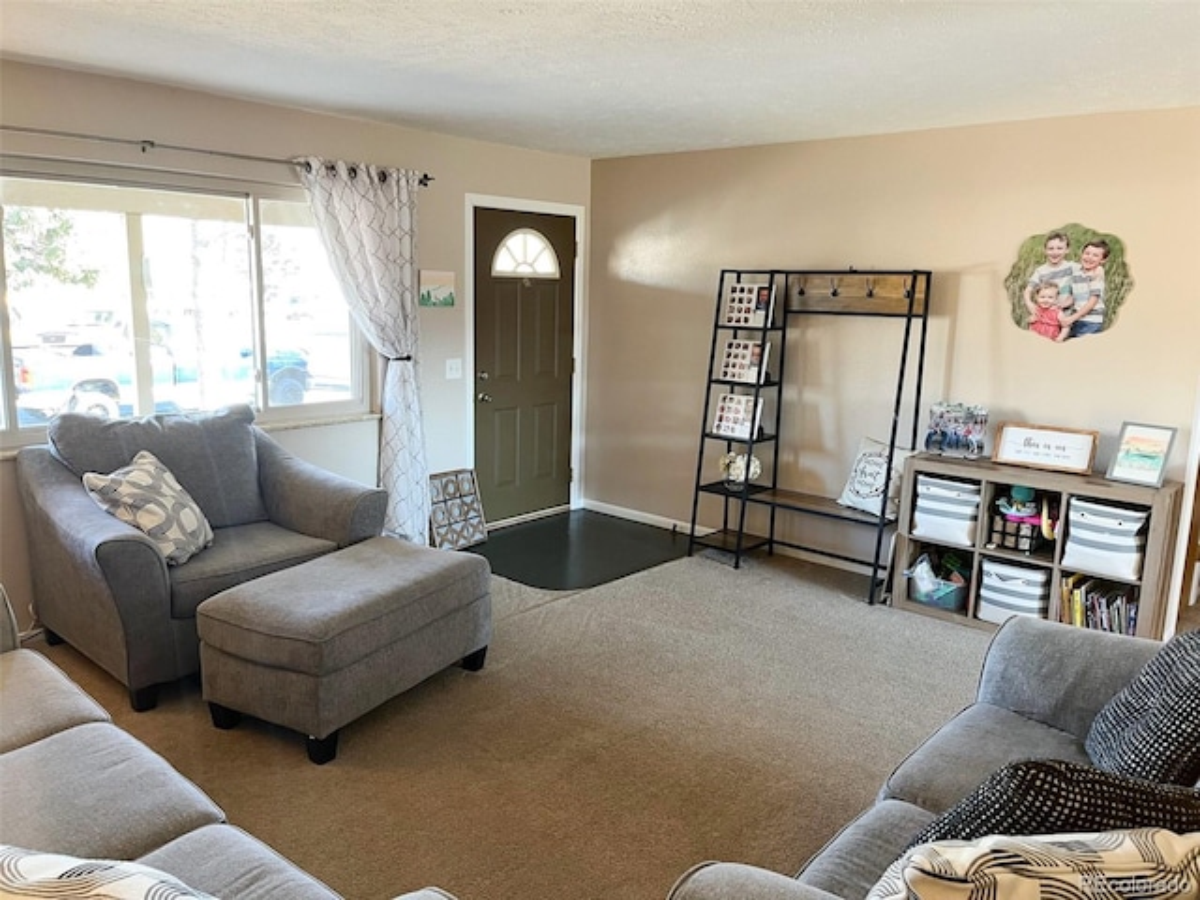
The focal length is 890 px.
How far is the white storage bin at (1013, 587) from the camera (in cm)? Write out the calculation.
Edges: (977, 592), (1049, 592)
Physical span: about 32.5 cm
Span in pixels = 1049 - 977 = 72 px
Depth = focal length * physical span / span in pixels = 890 * 32.5 / 72 = 401.7 cm
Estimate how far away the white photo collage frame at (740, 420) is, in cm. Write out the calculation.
Edges: (715, 411), (761, 421)
Physical span: about 26.1 cm
Span in pixels = sqrt((761 - 715)^2 + (421 - 411)^2) = 47 px
Depth = focal length * physical span / span in pixels = 890 * 26.1 / 47 = 494.2 cm
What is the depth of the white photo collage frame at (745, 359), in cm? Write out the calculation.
Edges: (720, 362), (769, 362)
Physical span: about 26.8 cm
Span in pixels = 769 - 720 = 49 px
Depth = focal length * physical span / span in pixels = 890 * 26.8 / 49 = 486.8 cm
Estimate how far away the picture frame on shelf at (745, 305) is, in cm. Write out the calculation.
Edges: (723, 306), (774, 306)
Physical span: about 27.7 cm
Span in pixels = 774 - 723 = 51 px
Depth = focal length * physical span / span in pixels = 890 * 27.7 / 51 = 483.4 cm
